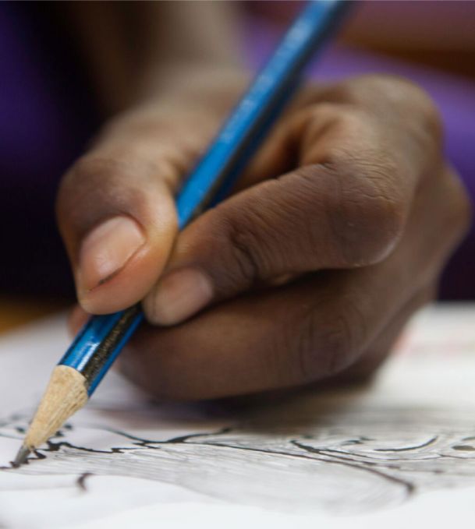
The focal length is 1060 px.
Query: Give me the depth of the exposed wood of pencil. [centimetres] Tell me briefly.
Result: I'd say 20.5 centimetres.
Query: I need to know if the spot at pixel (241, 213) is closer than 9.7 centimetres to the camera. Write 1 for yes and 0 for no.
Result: 0
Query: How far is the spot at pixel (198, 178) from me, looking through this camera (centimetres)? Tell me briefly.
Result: 24.3 centimetres.
